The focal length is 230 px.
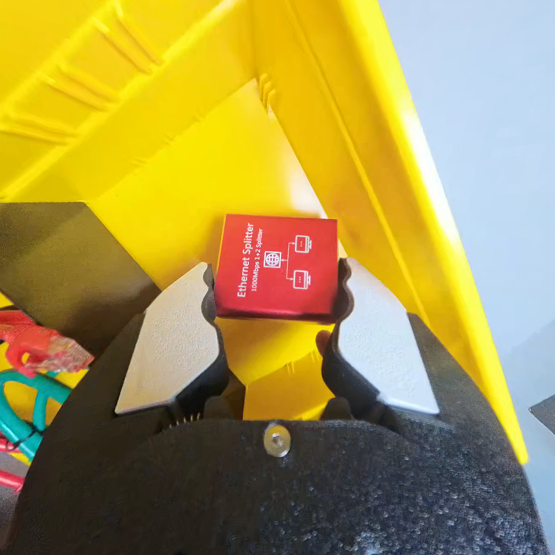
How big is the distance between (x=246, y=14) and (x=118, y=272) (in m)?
0.14

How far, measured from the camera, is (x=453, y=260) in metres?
0.06

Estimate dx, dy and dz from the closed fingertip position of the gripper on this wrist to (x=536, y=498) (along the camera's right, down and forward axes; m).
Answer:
(0.340, 0.297, 0.160)

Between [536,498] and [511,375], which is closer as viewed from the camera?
[511,375]

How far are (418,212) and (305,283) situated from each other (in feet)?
0.21

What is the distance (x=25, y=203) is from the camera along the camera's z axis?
115 millimetres

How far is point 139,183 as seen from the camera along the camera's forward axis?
0.15 meters

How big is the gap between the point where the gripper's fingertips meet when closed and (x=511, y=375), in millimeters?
270

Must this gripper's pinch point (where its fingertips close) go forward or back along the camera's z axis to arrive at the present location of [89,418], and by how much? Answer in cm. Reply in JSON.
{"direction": "back", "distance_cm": 8.7}

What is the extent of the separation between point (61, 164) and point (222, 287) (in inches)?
3.65

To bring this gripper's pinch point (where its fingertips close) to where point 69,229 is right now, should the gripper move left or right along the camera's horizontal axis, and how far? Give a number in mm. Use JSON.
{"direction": "left", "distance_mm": 116}

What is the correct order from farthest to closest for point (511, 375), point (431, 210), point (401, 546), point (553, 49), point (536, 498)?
point (536, 498), point (511, 375), point (553, 49), point (431, 210), point (401, 546)

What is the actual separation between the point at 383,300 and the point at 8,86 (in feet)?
0.46

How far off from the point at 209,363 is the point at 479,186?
0.20 m

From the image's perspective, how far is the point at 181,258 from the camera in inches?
6.57

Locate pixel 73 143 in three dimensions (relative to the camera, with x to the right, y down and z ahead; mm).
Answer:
(-88, -58, 101)

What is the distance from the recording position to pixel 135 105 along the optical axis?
101 mm

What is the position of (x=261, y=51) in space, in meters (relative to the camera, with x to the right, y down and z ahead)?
(-0.007, -0.101, 0.104)

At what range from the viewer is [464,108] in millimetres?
138

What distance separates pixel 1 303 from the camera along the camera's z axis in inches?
7.00

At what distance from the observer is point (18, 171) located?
9.9 centimetres

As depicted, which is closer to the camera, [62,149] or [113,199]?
[62,149]

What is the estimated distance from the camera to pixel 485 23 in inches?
4.90

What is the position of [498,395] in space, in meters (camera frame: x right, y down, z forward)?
(0.076, 0.041, 0.080)

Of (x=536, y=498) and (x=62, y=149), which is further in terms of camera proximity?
(x=536, y=498)

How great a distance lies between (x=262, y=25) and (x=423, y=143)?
0.08 meters

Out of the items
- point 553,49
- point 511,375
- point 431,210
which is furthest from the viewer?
point 511,375
